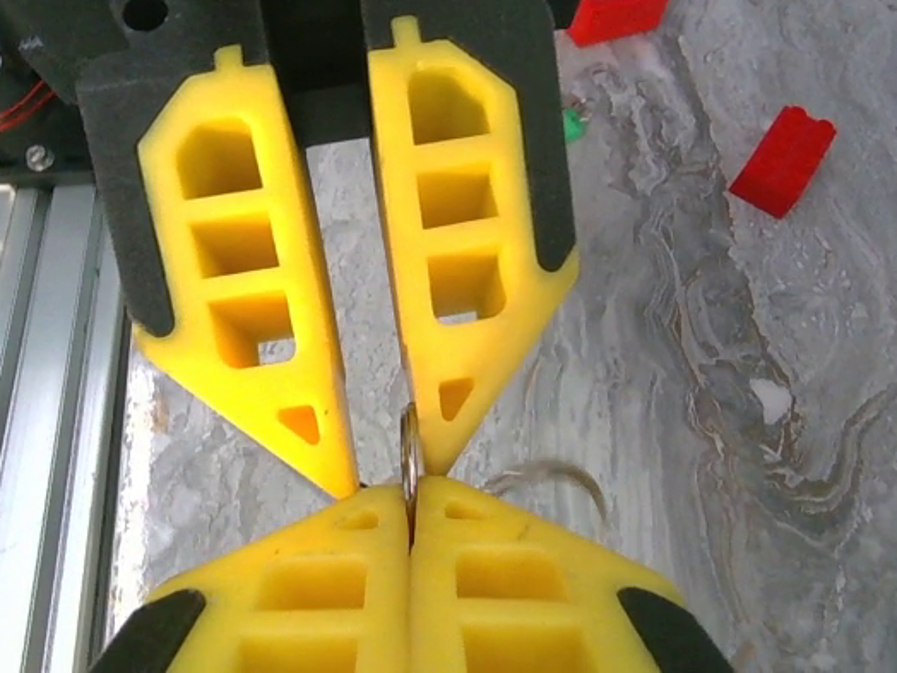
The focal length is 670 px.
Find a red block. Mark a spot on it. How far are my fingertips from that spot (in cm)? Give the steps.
Where the fingertips would meet: at (410, 515), depth ~ 9.3 cm
Red block: at (790, 151), depth ~ 36.0 cm
Ahead = object depth - fingertip depth = 36.0 - 9.3 = 26.7 cm
Right of the fingertips ~ 20.9 cm
Down from the fingertips ~ -9.6 cm
Total distance = sqrt(ahead**2 + right**2 + down**2) = sqrt(26.7**2 + 20.9**2 + (-9.6)**2) = 35.2 cm
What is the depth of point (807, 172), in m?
0.353
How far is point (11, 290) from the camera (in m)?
0.320
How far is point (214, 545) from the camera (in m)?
0.263
